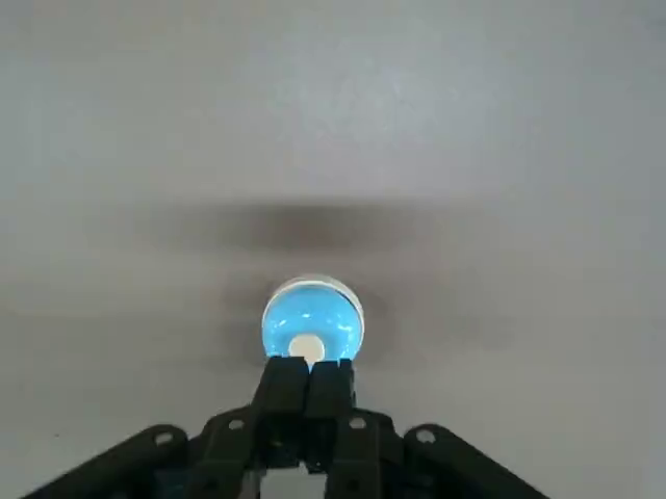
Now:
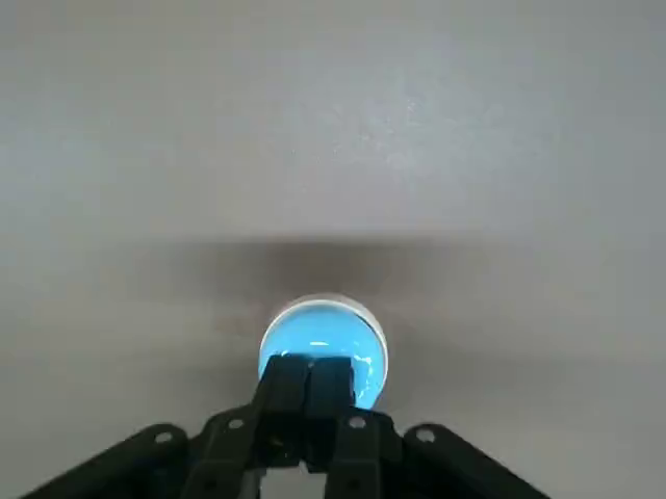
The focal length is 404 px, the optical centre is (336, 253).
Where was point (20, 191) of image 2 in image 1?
[60, 187]
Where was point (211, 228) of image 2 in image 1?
[222, 221]
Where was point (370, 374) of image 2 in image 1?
[350, 339]
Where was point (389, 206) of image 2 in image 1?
[368, 206]
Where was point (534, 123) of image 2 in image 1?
[487, 142]
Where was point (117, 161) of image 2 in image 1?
[142, 164]
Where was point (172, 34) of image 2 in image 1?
[188, 58]
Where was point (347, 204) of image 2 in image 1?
[334, 204]
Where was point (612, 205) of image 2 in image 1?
[546, 209]
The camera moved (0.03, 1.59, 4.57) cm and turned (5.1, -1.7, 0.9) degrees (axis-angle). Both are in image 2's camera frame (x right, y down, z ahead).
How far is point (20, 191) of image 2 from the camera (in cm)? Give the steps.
Same point in image 1: (60, 187)
Lens distortion: small
Without the rotation = (60, 187) rotated by (-5.1, 1.7, -0.9) degrees = (79, 229)
Parallax in x = 79 − 20 = 59 px
Pixels from centre = 79 − 336 = -257 px
Depth = (focal length × move right − pixels from centre × move ahead) ÷ parallax = (404 × 0.03 − (-257) × 4.57) ÷ 59 = (12.12 − (-1174.49)) ÷ 59 = 1186.61 ÷ 59 = 20.1 cm
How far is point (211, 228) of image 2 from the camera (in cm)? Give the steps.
Same point in image 1: (222, 221)
Lens distortion: small
Without the rotation = (222, 221) rotated by (-5.1, 1.7, -0.9) degrees = (235, 259)
Parallax in y = 259 − 228 = 31 px
Pixels from centre = 259 − 253 = 6 px
Depth = (focal length × move down − pixels from centre × move ahead) ÷ parallax = (404 × 1.59 − 6 × 4.57) ÷ 31 = (642.36 − 27.42) ÷ 31 = 614.94 ÷ 31 = 19.8 cm
